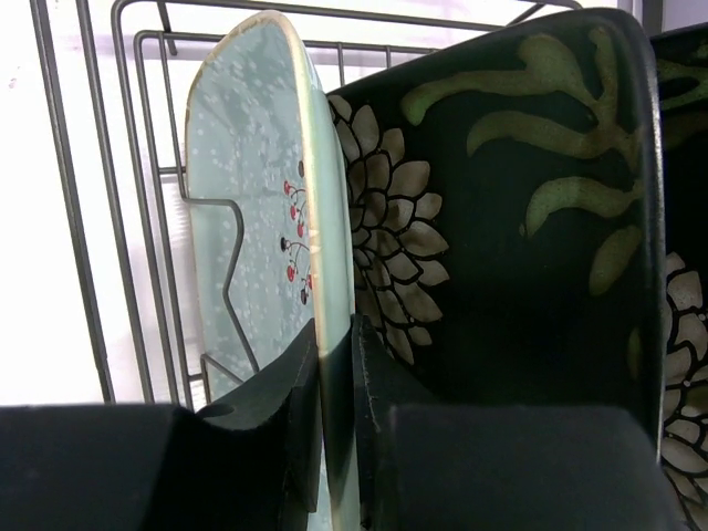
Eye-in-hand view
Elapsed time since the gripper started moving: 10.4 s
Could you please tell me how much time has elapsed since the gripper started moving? The elapsed time is 10.4 s.
Report the depth value at the pale green plate at pixel [249, 199]. A rough figure will do. 183 millimetres
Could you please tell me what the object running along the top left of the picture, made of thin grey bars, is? It is a wire rack.
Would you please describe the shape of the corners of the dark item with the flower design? Its corners are rounded.
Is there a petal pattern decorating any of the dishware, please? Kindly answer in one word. Yes
